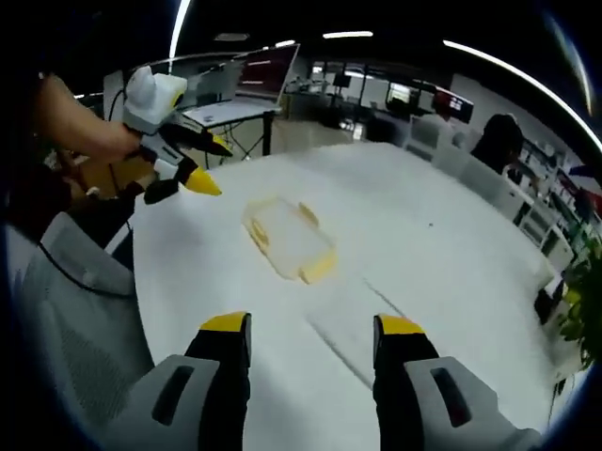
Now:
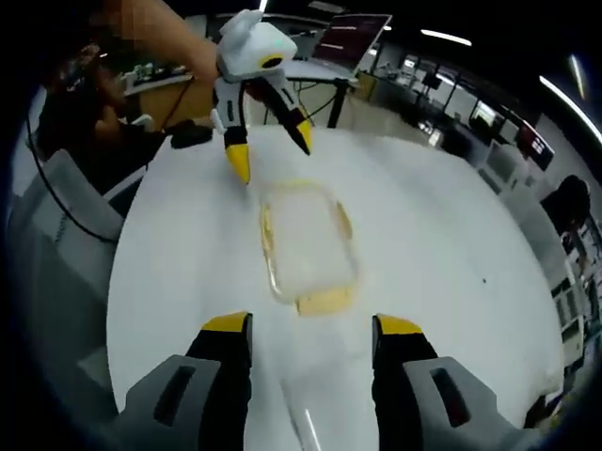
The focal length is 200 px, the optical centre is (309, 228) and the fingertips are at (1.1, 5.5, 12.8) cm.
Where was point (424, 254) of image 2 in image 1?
[377, 222]
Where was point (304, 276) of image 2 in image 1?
[296, 259]
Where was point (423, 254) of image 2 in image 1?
[376, 222]
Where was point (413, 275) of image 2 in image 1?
[373, 238]
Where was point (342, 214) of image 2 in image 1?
[306, 211]
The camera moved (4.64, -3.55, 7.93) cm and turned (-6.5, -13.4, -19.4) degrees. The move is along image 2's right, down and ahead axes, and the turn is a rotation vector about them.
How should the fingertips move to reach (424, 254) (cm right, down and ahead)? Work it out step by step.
In image 1: (377, 222)
Lens distortion: too large to triangulate
Depth ≈ 27.3 cm
Right of the camera ≈ 18.0 cm
Down from the camera ≈ 4.0 cm
Offset = (right, down, depth) - fingertips = (18.0, 4.0, 27.3) - (1.1, 5.5, 12.8) = (16.9, -1.5, 14.5) cm
Between the fingers? no
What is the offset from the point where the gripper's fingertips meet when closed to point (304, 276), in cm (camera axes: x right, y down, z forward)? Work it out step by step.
In image 1: (296, 259)
Lens distortion: small
Without the rotation = (296, 259) rotated by (6.5, 13.4, 19.4) degrees = (336, 238)
Parallax in y = 238 - 276 = -38 px
Pixels from centre = 238 - 228 = 10 px
Depth = (focal length * move down - pixels from centre * move ahead) / parallax = (200 * (-3.55) - 10 * 7.93) / (-38) = (-710 - 79.3) / (-38) = -789.3 / (-38) = 20.8 cm
Right of the camera = (x - centre x) * depth / focal length = (304 - 309) * 20.8 / 200 = -0.5 cm
Down from the camera = (y - centre y) * depth / focal length = (276 - 228) * 20.8 / 200 = 5.0 cm
Offset = (right, down, depth) - fingertips = (-0.5, 5.0, 20.8) - (1.1, 5.5, 12.8) = (-1.6, -0.5, 8.0) cm
Between the fingers? no
